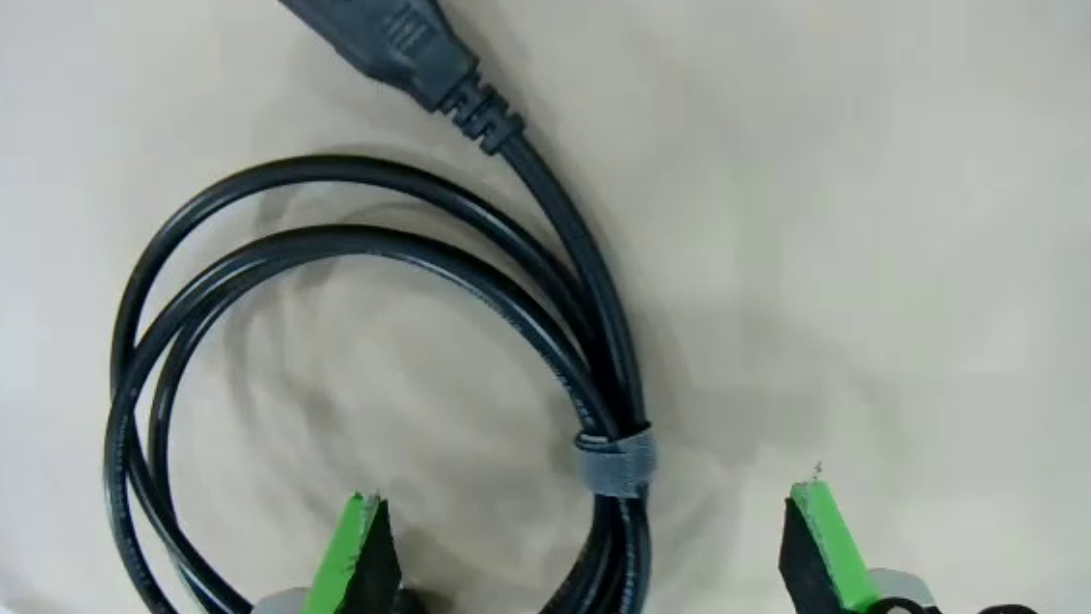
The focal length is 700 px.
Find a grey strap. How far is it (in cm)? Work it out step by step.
Position in the image: (615, 466)
Edges: (579, 469), (656, 460)
Size in pixels = √((656 − 579)² + (469 − 460)²) = 78 px
Physical size ≈ 1.7 cm
Depth = focal length × physical size ÷ size in pixels = 700 × 1.7 ÷ 78 = 15.3 cm
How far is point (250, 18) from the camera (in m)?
0.153
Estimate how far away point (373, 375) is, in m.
0.182
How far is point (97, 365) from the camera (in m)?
0.200
